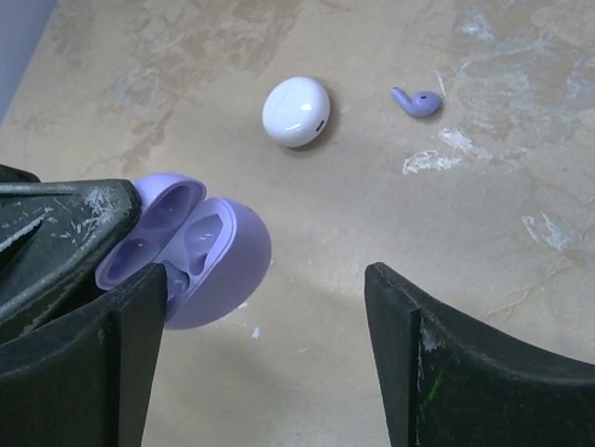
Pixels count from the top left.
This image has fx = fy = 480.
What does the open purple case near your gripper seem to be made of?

It seems to be made of smooth plastic.

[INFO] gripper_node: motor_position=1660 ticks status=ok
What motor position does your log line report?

The log line reports a motor position of 1660 ticks.

Range to the closed white round case seen at (297,110)? Round it.

32 cm

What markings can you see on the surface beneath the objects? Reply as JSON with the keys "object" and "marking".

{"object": "surface", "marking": "whitish scuffs and patches"}

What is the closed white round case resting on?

On the beige, stone-like surface

